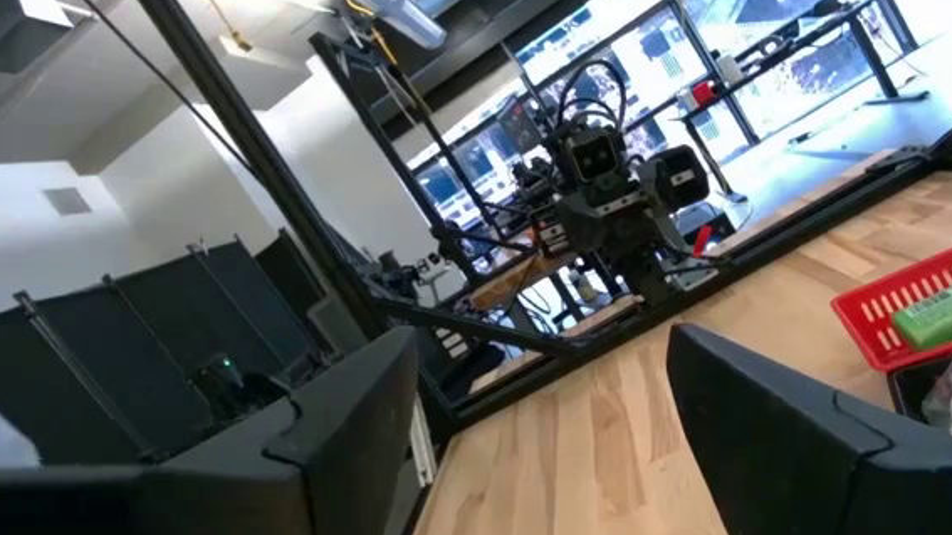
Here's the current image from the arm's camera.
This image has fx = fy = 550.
Is the black basket at (914, 379) left or right of the robot hand?
Answer:
right
How far away does the black basket at (914, 379) sit from the point where this was shot?
Answer:
315 millimetres
In the camera on the hand, the black basket at (914, 379) is how much up or down from the gripper center line?
Answer:
119 millimetres down
